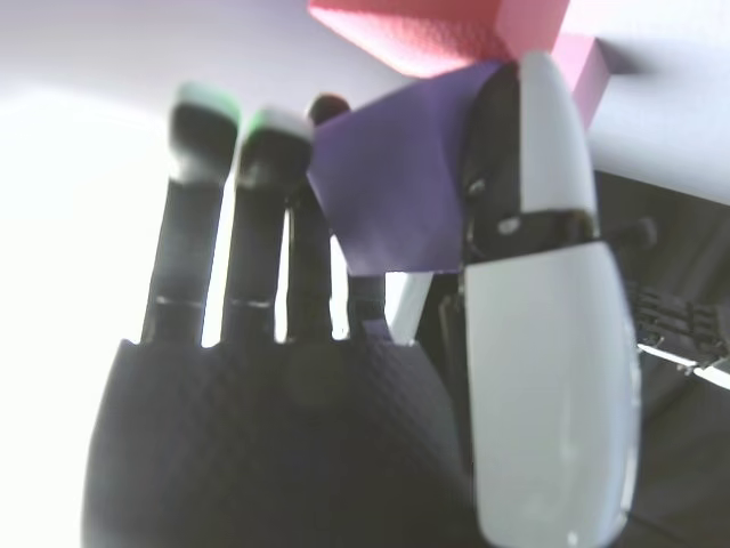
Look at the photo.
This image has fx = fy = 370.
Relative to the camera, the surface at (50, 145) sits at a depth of 21.3 cm.
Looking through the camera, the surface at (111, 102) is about 22.5 cm away.
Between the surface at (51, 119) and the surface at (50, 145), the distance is 1.6 cm.
